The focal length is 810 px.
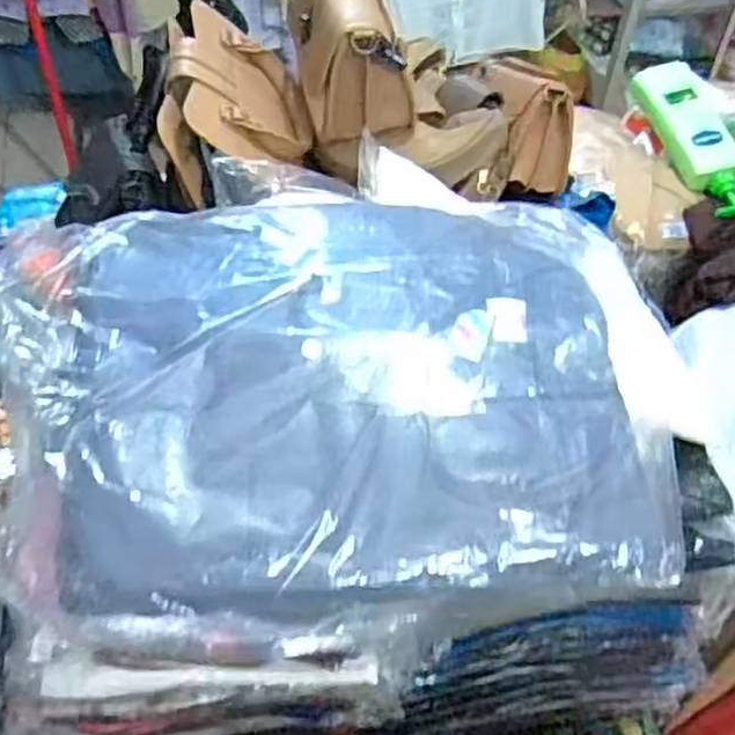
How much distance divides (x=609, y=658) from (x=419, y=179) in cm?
47.0

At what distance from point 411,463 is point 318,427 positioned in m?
0.058

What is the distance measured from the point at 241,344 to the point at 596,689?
0.530 m

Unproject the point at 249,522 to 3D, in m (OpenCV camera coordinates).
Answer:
(-0.066, 0.087, 0.452)

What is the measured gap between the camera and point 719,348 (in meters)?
0.904

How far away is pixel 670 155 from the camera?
1.018 m

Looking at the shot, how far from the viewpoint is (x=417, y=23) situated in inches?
95.12

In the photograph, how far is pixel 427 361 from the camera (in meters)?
0.501

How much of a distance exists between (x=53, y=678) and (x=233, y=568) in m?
0.193

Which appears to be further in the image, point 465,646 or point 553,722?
point 553,722

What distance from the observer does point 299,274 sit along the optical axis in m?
0.535

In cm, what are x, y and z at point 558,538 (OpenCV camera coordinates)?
(10.8, 9.7, 46.6)

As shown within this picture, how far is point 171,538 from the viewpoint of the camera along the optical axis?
44.2 centimetres

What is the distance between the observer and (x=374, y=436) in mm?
474

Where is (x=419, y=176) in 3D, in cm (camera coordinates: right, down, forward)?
(4.7, -17.3, 72.9)

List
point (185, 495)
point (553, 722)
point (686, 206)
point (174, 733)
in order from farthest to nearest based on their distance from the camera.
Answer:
1. point (686, 206)
2. point (553, 722)
3. point (174, 733)
4. point (185, 495)

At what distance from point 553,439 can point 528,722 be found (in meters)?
0.440

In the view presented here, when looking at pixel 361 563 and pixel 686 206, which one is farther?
pixel 686 206

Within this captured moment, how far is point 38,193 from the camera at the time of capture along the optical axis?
41.03 inches

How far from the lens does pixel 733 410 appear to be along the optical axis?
0.875m

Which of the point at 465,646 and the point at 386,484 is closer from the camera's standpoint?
the point at 386,484

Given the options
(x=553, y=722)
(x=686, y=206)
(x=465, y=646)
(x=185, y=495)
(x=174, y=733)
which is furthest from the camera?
(x=686, y=206)

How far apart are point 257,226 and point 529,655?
0.437 metres
